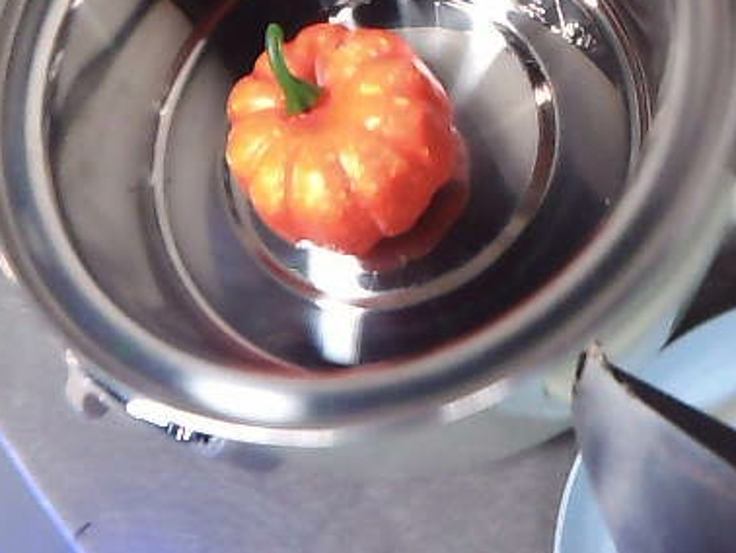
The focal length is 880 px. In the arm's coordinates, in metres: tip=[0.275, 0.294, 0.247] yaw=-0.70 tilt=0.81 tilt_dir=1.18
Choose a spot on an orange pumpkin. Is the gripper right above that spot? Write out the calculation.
Orange pumpkin: at (339, 137)
Spot straight below the gripper: (445, 492)
Error right in the picture ≈ -0.014 m
Error up in the picture ≈ 0.101 m
Picture right, in the arm's axes = (cos(yaw), sin(yaw)) = (cos(-0.70), sin(-0.70)) = (0.765, -0.644)
Picture up, in the arm's axes = (-sin(yaw), cos(yaw)) = (0.644, 0.765)
Move = error right · picture right + error up · picture up = -0.014 · (0.765, -0.644) + 0.101 · (0.644, 0.765) = (0.054, 0.086) m
New position = tip + move = (0.275, 0.294) + (0.054, 0.086) = (0.329, 0.380) m
Length of the move = √(0.054² + 0.086²) = 0.102 m
Lined up (within 0.02 m)? 0.102 ≥ 0.02, so no
